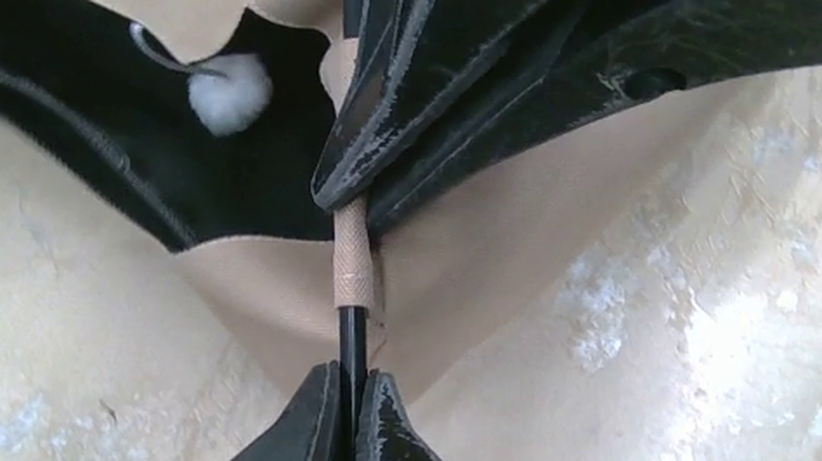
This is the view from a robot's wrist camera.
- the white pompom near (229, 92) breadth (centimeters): 3.4
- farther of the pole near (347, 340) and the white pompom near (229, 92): white pompom
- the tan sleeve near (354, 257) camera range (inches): 5.5
